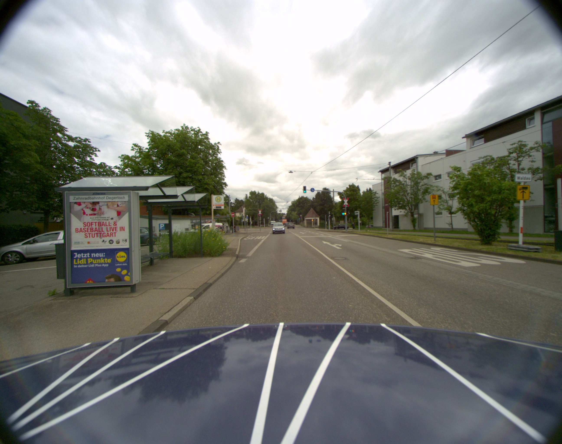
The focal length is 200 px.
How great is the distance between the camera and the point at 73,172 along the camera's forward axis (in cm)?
1276

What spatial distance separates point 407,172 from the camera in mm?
30965

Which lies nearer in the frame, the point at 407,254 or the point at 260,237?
the point at 407,254

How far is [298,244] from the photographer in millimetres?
14706

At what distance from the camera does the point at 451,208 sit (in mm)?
21399

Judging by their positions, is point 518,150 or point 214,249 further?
point 518,150

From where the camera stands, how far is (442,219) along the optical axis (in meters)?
26.2

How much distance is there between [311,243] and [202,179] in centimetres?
2174

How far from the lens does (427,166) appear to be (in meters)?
28.1

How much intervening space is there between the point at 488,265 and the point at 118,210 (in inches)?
446

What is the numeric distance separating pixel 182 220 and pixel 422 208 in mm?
34190

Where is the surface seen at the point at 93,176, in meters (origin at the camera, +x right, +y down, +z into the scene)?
(-13.51, -3.45, 14.18)

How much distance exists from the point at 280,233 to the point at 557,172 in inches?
1046

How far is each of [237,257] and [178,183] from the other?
21.8 m

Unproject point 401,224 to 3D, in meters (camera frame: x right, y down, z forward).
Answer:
(19.69, 0.10, 32.46)

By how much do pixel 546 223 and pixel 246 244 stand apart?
25.8 metres

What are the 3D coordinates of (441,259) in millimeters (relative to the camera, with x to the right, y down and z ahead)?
(6778, 1496, 8364)

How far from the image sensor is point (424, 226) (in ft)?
94.4

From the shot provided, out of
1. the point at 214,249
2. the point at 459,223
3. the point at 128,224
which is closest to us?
the point at 128,224

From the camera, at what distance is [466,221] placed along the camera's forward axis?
33.1 feet

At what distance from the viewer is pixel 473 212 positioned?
9.24 meters

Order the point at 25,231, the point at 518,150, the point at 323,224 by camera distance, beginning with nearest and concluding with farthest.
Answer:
the point at 25,231 < the point at 518,150 < the point at 323,224

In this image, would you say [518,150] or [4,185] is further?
[518,150]
